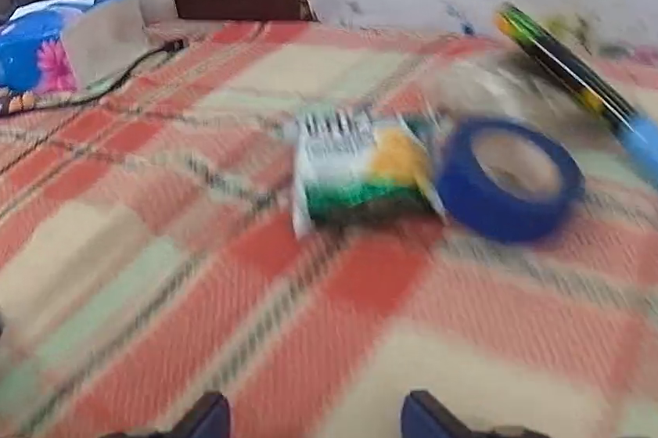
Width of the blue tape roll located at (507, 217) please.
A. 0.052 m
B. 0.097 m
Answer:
A
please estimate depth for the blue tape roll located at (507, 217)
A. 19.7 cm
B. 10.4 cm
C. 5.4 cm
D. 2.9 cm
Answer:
A
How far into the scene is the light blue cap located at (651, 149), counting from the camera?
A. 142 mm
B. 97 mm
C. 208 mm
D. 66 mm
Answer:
C
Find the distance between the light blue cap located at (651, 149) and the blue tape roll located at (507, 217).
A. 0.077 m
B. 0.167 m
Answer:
A
